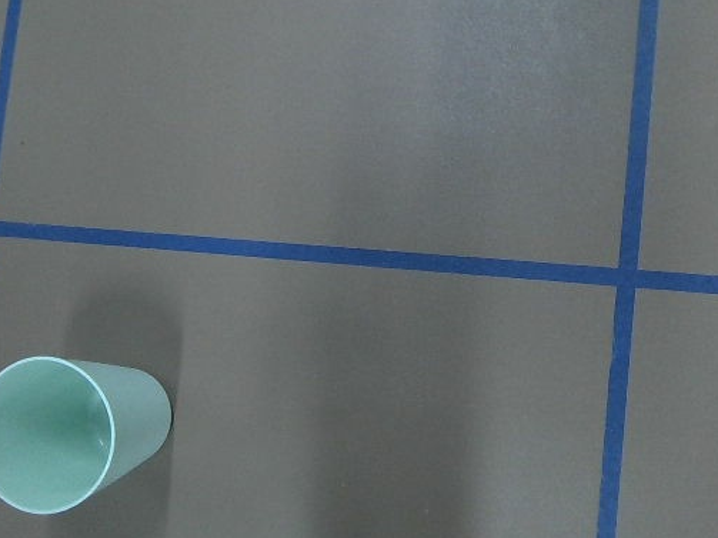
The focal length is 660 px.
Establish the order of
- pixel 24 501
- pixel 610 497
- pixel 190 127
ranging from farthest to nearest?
pixel 190 127 → pixel 610 497 → pixel 24 501

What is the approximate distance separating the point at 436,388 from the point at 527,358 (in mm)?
55

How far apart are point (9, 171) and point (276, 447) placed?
0.829ft

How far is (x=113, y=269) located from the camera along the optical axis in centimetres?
41.9

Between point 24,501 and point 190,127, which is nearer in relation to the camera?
point 24,501

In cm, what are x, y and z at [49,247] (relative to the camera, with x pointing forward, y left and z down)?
(42.9, 20.0, -1.4)

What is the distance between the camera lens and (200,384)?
0.40 m

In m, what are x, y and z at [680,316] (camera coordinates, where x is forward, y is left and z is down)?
(0.357, -0.176, 0.026)

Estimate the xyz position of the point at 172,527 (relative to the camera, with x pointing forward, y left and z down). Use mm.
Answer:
(396, 113, 157)

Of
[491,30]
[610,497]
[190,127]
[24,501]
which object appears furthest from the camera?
[190,127]

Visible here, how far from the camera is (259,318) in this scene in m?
0.40

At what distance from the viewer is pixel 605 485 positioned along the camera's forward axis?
1.167 feet

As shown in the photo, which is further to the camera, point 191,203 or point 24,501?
point 191,203

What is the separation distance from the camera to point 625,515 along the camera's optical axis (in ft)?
1.16

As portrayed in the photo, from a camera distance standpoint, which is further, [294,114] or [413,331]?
[294,114]

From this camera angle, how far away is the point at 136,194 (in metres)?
0.42

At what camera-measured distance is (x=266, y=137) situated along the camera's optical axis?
409 mm

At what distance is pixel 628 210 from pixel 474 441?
6.16 inches

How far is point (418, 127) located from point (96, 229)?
0.700ft

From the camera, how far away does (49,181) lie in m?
0.43

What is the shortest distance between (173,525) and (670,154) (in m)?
0.36

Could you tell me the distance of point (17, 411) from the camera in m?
0.36

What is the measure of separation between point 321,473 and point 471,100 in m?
0.24
